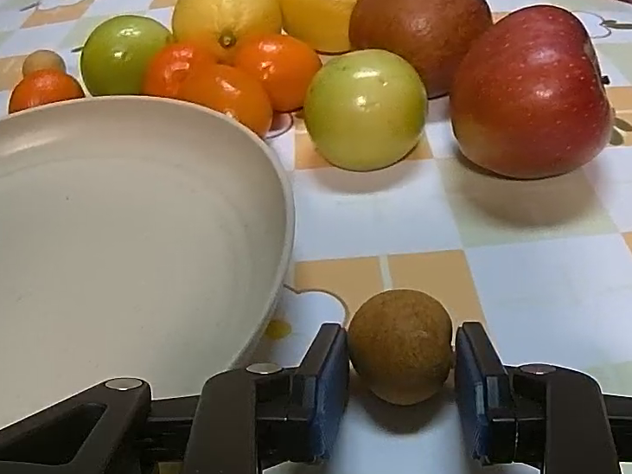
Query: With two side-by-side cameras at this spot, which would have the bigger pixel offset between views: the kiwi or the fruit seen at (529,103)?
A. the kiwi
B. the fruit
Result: A
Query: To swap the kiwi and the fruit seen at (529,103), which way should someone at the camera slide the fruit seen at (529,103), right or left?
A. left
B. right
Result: A
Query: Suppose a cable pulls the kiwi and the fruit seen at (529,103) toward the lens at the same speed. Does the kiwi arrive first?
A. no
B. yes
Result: B
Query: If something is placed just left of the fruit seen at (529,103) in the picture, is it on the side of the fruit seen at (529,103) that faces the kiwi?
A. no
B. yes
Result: B
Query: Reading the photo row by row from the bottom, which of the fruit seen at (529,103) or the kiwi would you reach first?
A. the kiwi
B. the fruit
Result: A
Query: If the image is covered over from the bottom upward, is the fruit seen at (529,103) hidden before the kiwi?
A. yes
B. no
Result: B
